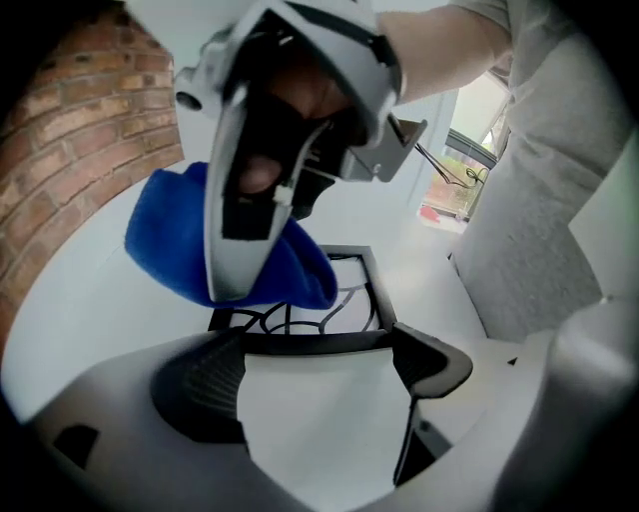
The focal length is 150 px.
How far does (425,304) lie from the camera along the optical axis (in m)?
0.134

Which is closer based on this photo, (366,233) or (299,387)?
(299,387)

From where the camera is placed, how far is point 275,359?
0.314 feet

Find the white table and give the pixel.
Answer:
(91, 321)

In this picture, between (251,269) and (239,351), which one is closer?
(239,351)

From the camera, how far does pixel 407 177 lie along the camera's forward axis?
0.679 meters

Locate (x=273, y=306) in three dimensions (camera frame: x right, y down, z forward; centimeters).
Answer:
(-4.2, 4.4, 12.3)

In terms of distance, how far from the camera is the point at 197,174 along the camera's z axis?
78mm

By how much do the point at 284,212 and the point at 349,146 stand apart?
0.196ft

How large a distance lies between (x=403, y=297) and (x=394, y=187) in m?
0.774

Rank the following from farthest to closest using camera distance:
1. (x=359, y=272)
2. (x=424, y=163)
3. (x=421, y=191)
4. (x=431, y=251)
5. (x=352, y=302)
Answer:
(x=421, y=191), (x=424, y=163), (x=431, y=251), (x=359, y=272), (x=352, y=302)

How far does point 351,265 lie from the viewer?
0.163 m

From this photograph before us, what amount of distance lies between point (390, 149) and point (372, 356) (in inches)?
6.25

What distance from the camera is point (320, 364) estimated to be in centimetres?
9.7

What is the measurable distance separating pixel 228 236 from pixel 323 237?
0.145 m

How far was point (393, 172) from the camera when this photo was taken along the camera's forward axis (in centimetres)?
10.7

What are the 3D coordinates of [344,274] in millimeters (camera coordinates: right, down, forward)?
(24, 20, 154)

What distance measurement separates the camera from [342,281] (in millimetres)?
148
